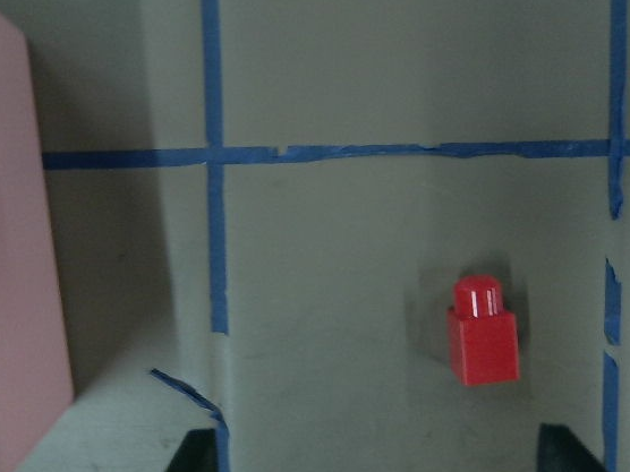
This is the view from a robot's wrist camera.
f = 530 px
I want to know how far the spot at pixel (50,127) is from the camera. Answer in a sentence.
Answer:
The spot at pixel (50,127) appears at a camera distance of 30.8 cm.
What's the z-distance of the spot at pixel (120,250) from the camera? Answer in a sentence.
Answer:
From the viewpoint of this photo, the spot at pixel (120,250) is 31.2 cm away.
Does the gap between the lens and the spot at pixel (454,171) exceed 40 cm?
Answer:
no
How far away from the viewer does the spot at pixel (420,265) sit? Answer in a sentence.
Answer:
The camera is separated from the spot at pixel (420,265) by 31.2 cm.
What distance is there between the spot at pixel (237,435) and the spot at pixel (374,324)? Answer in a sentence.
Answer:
Taking depth into account, the spot at pixel (237,435) and the spot at pixel (374,324) are 10.7 cm apart.
